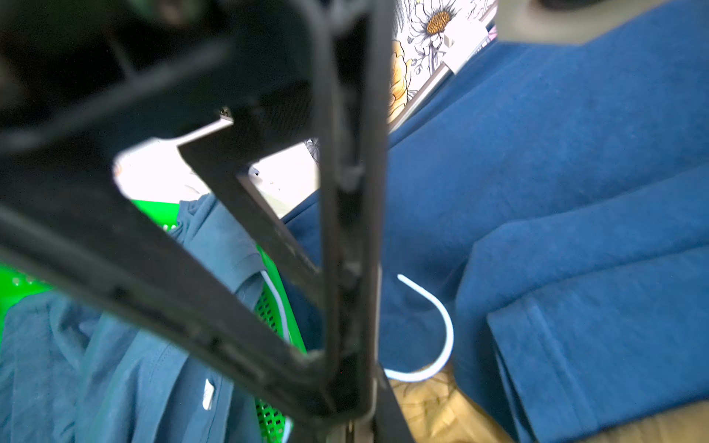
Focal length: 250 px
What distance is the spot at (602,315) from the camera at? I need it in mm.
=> 107 millimetres
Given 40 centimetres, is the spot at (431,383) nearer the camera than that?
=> yes
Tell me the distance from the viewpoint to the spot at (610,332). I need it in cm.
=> 10.4 centimetres
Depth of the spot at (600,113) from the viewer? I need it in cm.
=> 19.8 centimetres
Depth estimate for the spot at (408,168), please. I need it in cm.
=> 32.5 centimetres
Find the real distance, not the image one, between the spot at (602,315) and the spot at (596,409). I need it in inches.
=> 1.4 inches
